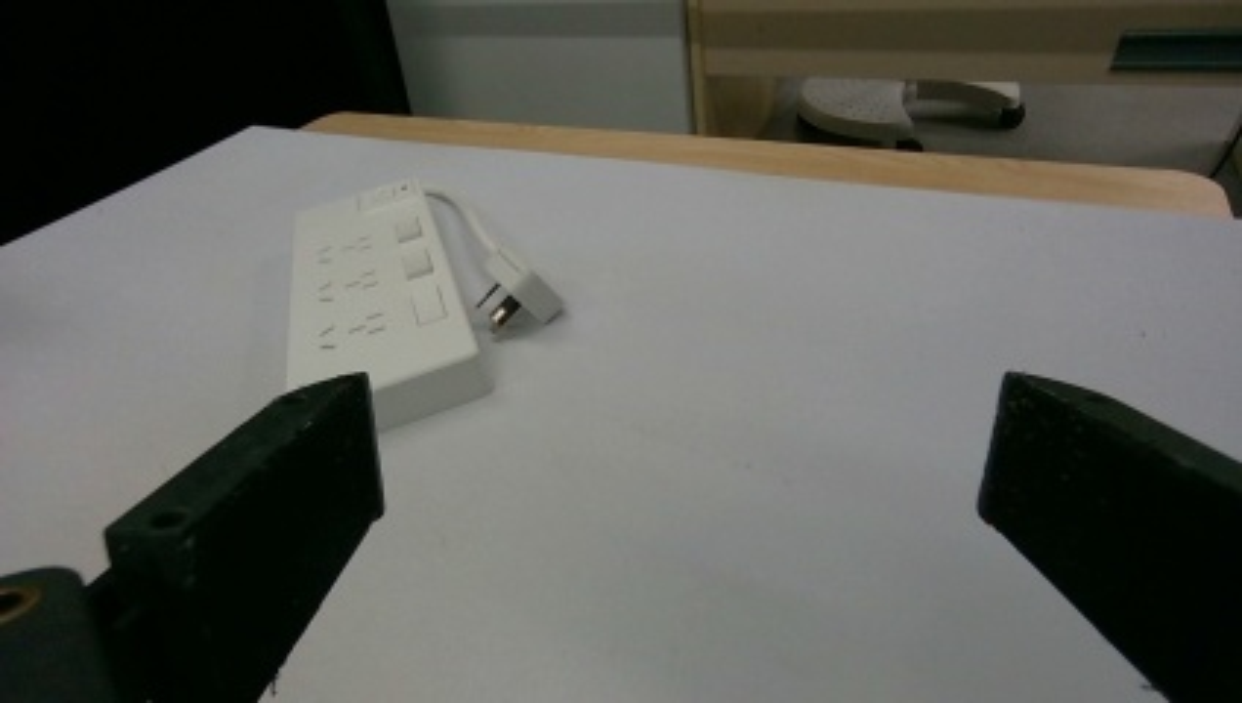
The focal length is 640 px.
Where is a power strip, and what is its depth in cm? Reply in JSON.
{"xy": [376, 311], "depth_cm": 31.4}
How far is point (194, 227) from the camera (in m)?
0.489
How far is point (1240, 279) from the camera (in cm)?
28.5
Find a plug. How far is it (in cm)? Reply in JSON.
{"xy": [528, 291], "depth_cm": 30.9}
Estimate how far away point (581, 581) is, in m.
0.215
